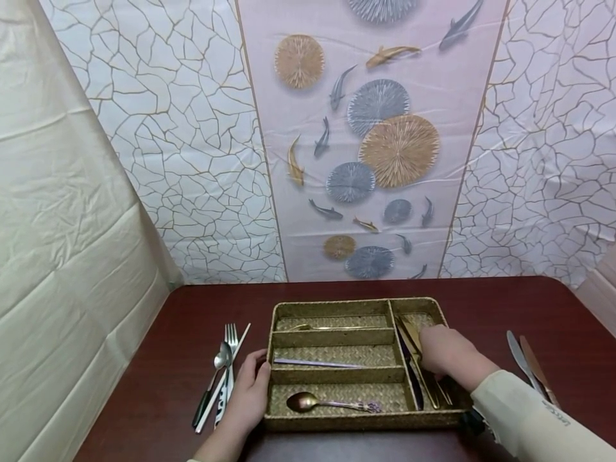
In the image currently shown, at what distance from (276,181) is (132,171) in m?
0.277

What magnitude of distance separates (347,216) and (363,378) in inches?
13.85

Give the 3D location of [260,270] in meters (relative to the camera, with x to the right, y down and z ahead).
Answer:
(-0.120, 0.113, 0.795)

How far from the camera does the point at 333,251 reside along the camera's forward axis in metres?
0.749

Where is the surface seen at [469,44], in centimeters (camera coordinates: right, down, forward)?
(25.1, -32.1, 47.3)

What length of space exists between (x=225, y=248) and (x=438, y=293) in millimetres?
523

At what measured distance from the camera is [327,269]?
2.583 ft

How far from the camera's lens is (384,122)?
0.550 m

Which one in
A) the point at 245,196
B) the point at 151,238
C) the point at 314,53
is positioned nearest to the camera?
the point at 314,53

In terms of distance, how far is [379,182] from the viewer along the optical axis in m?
0.622

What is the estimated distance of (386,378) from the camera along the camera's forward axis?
56.6 cm

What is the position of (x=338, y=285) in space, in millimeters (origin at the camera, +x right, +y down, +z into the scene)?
(80, 161, 819)

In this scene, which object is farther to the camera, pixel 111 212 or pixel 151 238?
pixel 151 238

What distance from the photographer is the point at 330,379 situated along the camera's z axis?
22.52 inches

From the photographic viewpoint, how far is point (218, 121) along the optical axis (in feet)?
1.820

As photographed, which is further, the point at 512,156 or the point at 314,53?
the point at 512,156

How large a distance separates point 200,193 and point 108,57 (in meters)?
0.280

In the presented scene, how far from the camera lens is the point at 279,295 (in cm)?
80.1

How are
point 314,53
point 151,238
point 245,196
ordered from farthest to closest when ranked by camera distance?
point 151,238
point 245,196
point 314,53

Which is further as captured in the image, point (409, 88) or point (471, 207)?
point (471, 207)

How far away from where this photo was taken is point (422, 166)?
1.971 ft

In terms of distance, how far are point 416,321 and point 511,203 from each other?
1.136 ft

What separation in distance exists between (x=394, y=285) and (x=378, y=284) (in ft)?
0.129
